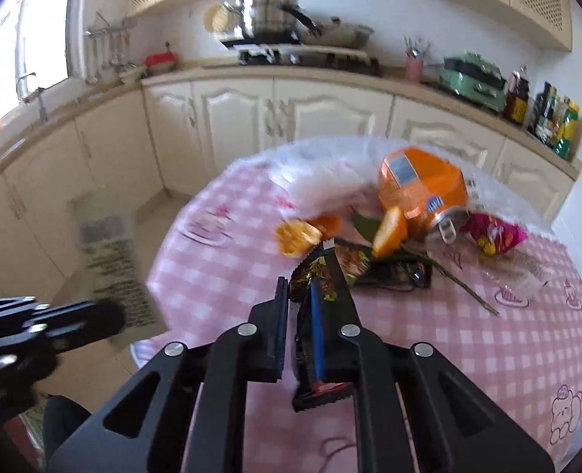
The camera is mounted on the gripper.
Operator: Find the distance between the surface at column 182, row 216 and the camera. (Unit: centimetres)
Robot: I'd say 22.6 centimetres.
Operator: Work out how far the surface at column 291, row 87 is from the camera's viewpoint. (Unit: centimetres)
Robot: The surface at column 291, row 87 sits about 69.5 centimetres away.
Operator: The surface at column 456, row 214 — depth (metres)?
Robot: The depth is 0.175 metres.
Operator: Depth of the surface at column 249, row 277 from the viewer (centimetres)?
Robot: Close to 17.6 centimetres.
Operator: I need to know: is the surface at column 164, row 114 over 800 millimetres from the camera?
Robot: Yes
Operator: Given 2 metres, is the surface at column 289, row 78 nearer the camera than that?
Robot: Yes
